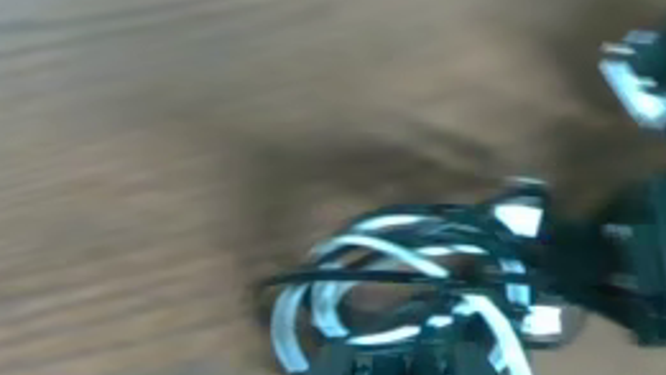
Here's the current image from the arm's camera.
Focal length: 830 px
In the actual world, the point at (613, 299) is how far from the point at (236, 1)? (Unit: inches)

10.9 in

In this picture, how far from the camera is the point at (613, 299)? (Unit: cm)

34.1 cm

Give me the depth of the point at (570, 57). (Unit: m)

0.477 m

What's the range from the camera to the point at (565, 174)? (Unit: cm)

44.9 cm

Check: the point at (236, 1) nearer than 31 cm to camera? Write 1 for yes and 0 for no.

0

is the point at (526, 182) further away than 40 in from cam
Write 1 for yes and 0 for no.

0

